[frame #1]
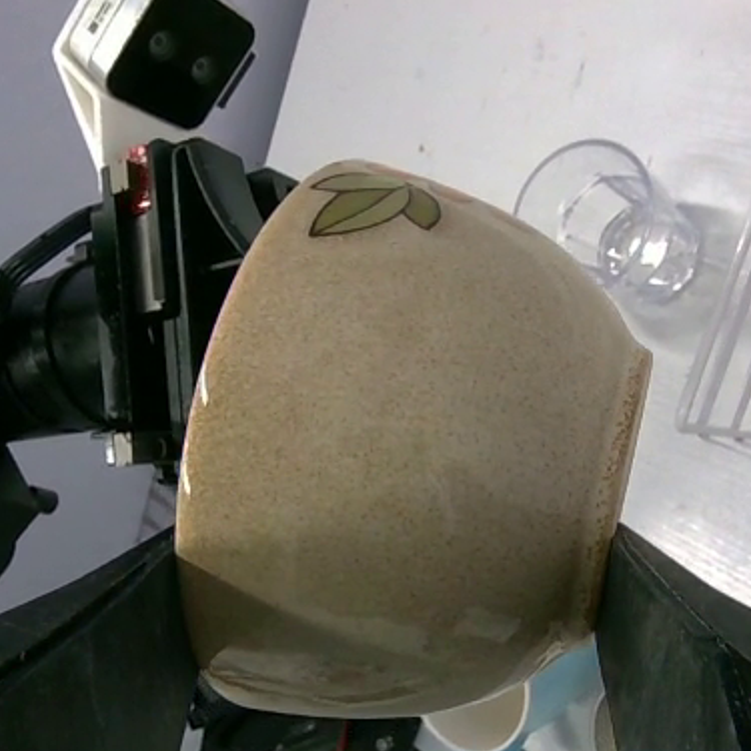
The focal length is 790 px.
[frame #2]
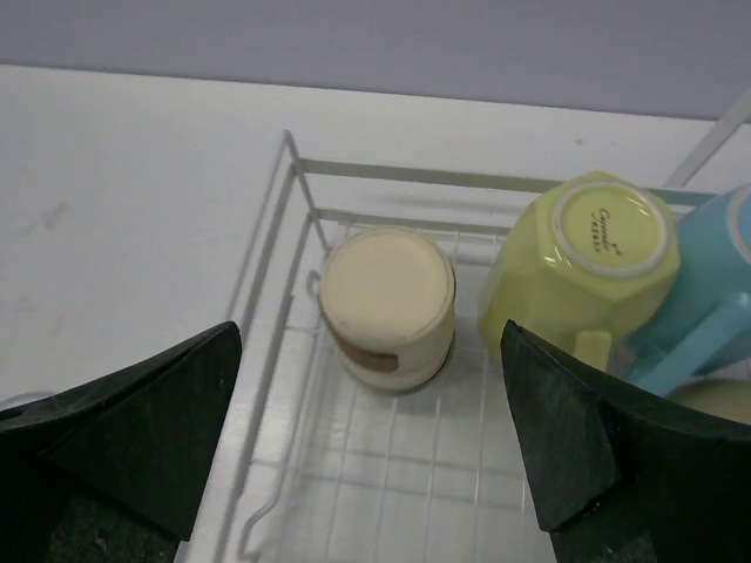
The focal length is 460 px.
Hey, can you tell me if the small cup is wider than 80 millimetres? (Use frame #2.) nope
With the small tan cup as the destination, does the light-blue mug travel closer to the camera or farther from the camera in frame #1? closer
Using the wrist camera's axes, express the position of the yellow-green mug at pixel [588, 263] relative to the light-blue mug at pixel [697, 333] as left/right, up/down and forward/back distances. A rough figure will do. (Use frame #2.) 62 millimetres left, 32 millimetres up, 25 millimetres back
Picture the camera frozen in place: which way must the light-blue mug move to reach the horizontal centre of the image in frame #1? left
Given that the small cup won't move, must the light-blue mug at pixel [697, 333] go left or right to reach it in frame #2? left
